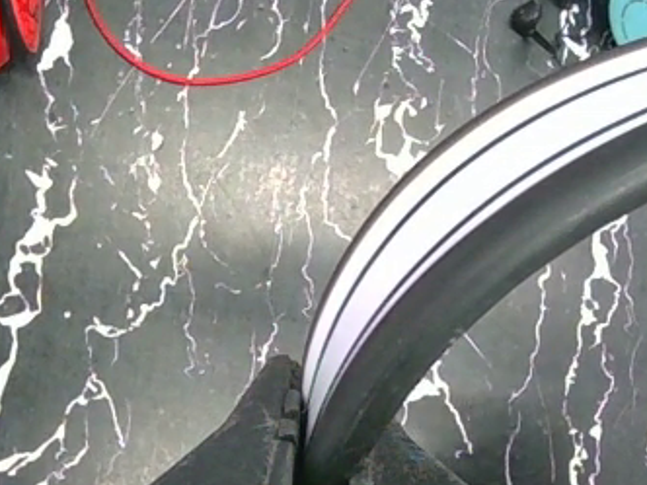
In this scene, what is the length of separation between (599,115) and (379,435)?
45 mm

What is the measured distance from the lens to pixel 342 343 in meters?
0.103

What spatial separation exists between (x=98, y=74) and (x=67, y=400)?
0.556 feet

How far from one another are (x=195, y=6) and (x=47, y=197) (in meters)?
0.127

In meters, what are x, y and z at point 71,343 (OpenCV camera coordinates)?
(-0.130, 0.053, 0.436)

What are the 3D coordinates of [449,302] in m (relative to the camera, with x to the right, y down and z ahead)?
(0.014, 0.007, 0.093)

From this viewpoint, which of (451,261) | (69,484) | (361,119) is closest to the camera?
(451,261)

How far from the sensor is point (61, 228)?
0.436 metres

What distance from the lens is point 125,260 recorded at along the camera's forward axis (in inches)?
17.42

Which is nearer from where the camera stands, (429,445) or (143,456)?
(143,456)

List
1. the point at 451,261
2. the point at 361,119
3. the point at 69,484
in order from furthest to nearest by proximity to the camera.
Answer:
1. the point at 361,119
2. the point at 69,484
3. the point at 451,261

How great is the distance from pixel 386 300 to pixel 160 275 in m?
0.361

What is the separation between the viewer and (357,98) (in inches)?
18.52

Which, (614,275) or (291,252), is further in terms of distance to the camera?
(614,275)

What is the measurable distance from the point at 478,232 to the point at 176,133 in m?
0.372

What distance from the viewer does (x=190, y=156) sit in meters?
0.451

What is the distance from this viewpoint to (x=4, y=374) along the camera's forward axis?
42.8 cm

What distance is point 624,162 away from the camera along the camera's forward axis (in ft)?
0.297

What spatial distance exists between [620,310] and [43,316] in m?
0.329

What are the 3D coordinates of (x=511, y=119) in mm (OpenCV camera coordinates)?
(23, -15, 104)

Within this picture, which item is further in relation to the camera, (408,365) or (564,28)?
(564,28)

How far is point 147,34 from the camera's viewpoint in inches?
17.62

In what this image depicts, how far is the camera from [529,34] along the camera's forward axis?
1.599ft
